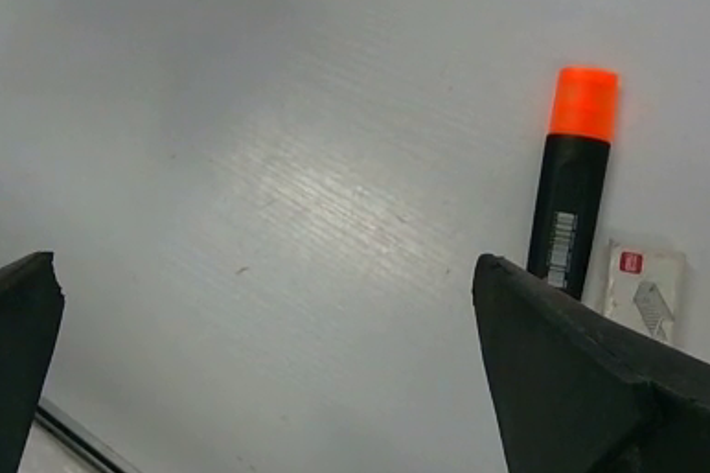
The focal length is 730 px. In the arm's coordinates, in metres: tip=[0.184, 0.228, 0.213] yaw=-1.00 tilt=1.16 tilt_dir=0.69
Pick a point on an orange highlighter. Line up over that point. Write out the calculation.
Orange highlighter: at (576, 157)
Where the gripper would land: (403, 335)
Gap right in the picture ≈ 0.081 m
Gap up in the picture ≈ 0.073 m
Picture right, in the arm's axes = (cos(yaw), sin(yaw)) = (cos(-1.00), sin(-1.00)) = (0.540, -0.841)
Picture up, in the arm's axes = (-sin(yaw), cos(yaw)) = (0.841, 0.540)
Move = gap right · picture right + gap up · picture up = 0.081 · (0.540, -0.841) + 0.073 · (0.841, 0.540) = (0.105, -0.029) m
Goal = tip + move = (0.184, 0.228) + (0.105, -0.029) = (0.289, 0.199) m
Length of the move = √(0.105² + (-0.029)²) = 0.109 m
Lined up before moving (within 0.02 m)? 0.109 ≥ 0.02, so no
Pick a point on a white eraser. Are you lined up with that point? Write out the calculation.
White eraser: at (646, 276)
Where the gripper would land: (403, 335)
Gap right in the picture ≈ 0.103 m
Gap up in the picture ≈ 0.020 m
Picture right, in the arm's axes = (cos(yaw), sin(yaw)) = (cos(-1.00), sin(-1.00)) = (0.540, -0.841)
Picture up, in the arm's axes = (-sin(yaw), cos(yaw)) = (0.841, 0.540)
Move = gap right · picture right + gap up · picture up = 0.103 · (0.540, -0.841) + 0.020 · (0.841, 0.540) = (0.072, -0.076) m
Goal = tip + move = (0.184, 0.228) + (0.072, -0.076) = (0.256, 0.152) m
Length of the move = √(0.072² + (-0.076)²) = 0.105 m
Lined up (within 0.02 m)? 0.105 ≥ 0.02, so no
